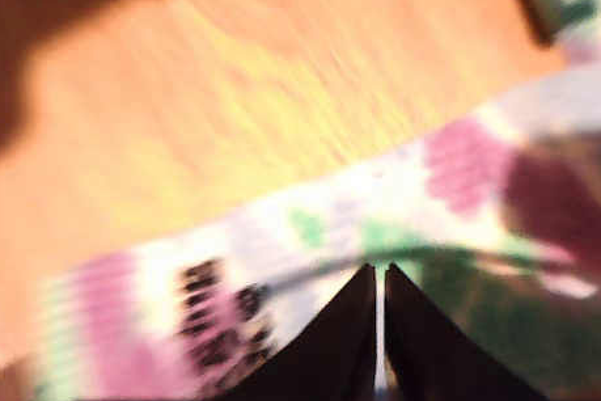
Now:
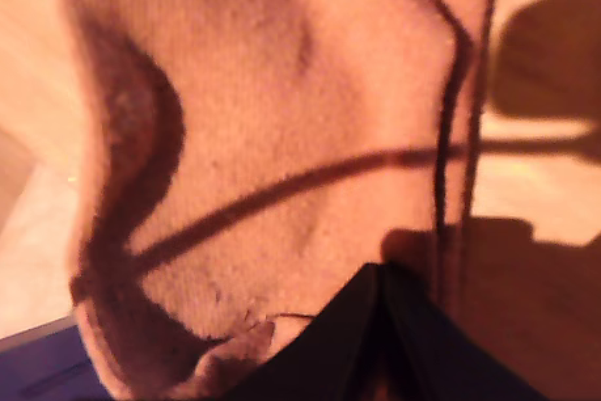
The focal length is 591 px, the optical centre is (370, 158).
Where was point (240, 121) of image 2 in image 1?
out of view
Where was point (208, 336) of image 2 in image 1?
out of view
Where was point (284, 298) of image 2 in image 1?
out of view
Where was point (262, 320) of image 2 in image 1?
out of view
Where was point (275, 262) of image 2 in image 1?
out of view
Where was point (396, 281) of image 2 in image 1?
on the gripper
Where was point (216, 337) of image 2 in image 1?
out of view
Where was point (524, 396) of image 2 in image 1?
on the gripper
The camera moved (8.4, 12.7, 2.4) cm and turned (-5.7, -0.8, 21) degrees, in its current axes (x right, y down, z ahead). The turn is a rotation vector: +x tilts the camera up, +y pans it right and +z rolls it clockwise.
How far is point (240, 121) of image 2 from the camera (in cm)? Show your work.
Match in image 1: out of view, so can't triangulate
Depth ≈ 14.1 cm
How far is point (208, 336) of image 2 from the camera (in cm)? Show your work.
Match in image 1: out of view, so can't triangulate
Depth ≈ 15.2 cm
